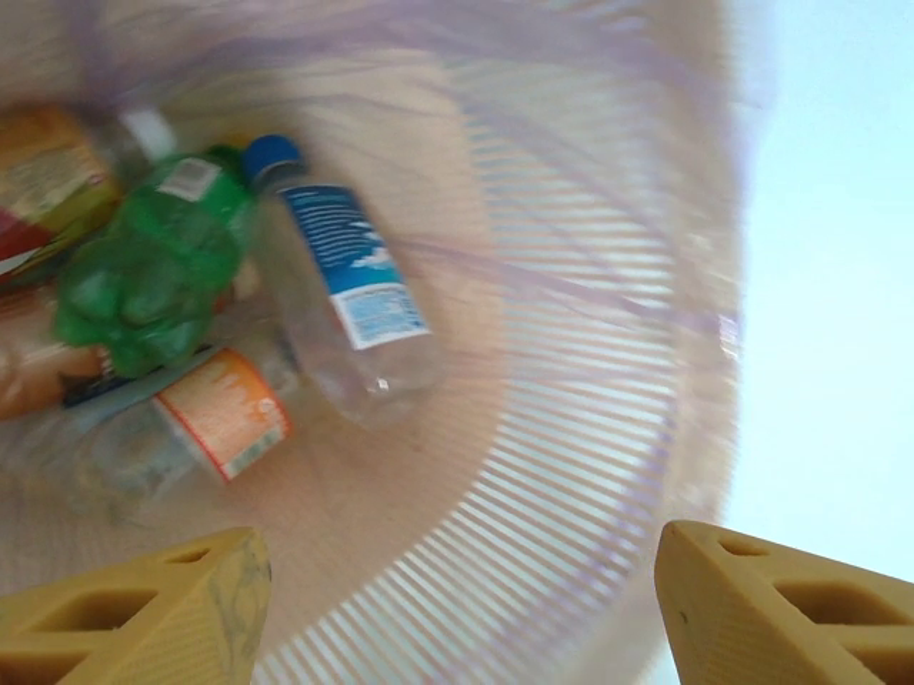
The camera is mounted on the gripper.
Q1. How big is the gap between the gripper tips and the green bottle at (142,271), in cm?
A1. 20.5

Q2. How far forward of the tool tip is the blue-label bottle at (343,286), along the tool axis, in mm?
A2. 171

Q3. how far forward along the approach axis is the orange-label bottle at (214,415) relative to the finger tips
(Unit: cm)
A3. 15.1

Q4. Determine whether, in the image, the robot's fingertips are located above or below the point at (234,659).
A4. above

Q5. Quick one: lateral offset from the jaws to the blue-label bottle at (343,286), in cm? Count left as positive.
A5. 5.2

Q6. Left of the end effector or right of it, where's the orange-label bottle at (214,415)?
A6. left

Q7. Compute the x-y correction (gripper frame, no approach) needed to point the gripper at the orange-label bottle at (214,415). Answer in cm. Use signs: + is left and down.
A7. [11.4, 7.1]

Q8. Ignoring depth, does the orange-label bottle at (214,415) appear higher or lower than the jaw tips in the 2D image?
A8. higher

